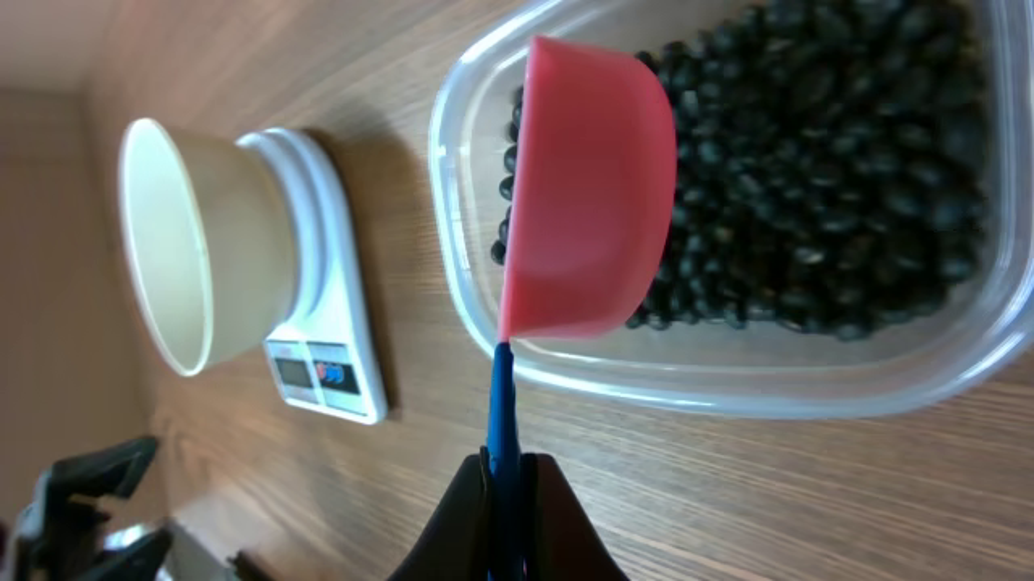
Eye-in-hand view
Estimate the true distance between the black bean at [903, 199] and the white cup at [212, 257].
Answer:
My estimate is 30.8 cm.
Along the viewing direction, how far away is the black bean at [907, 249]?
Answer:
Roughly 12.6 cm.
